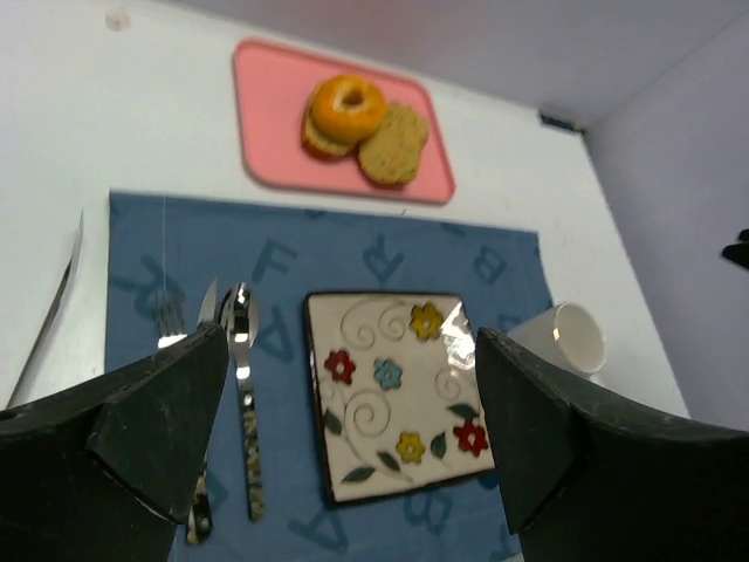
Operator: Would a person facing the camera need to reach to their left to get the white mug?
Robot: yes
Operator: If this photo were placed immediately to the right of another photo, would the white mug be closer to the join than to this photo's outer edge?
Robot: no
